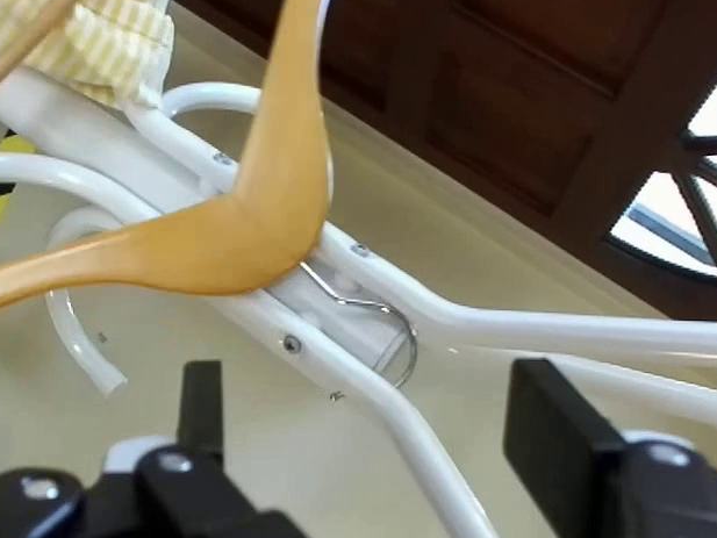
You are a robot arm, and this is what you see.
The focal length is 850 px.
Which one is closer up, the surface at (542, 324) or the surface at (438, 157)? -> the surface at (542, 324)
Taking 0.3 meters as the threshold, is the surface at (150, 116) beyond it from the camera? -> yes
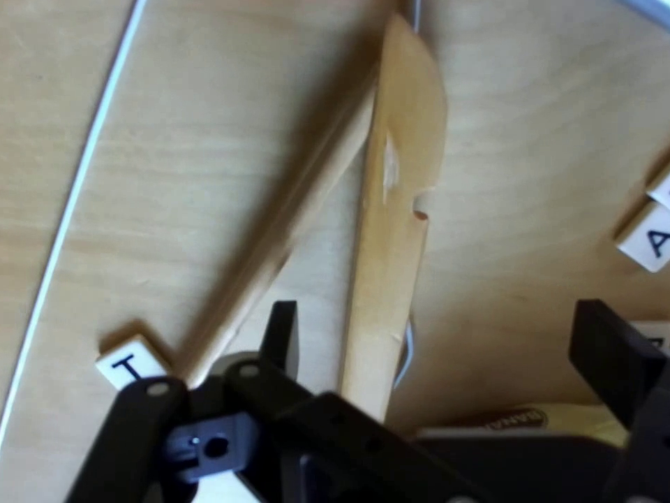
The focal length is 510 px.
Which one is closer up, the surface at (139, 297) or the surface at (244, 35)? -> the surface at (244, 35)
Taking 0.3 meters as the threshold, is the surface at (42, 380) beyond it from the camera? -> no
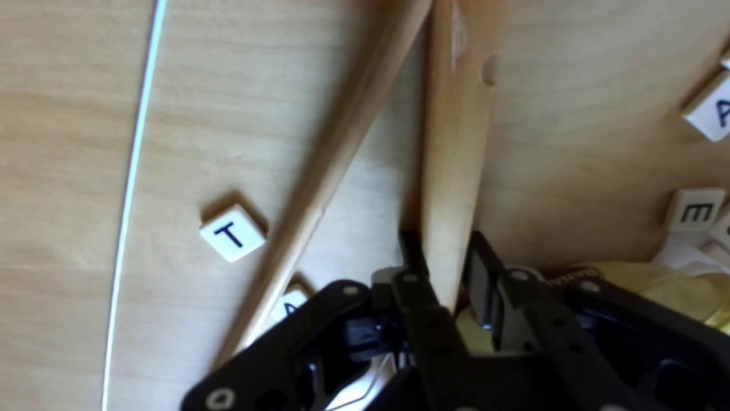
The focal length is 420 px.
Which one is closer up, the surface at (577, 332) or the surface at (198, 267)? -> the surface at (577, 332)
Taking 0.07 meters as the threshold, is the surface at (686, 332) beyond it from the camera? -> yes
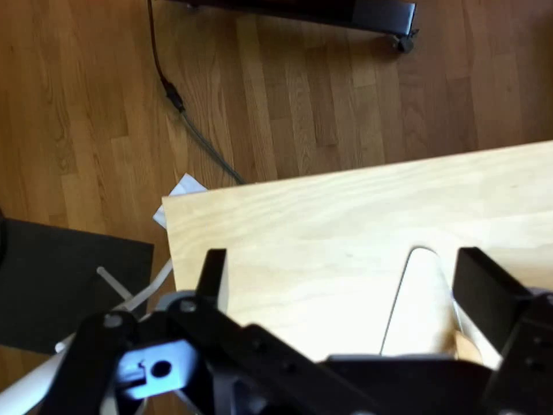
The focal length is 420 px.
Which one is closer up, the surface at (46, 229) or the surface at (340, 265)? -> the surface at (340, 265)
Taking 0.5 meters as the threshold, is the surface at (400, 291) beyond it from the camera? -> no
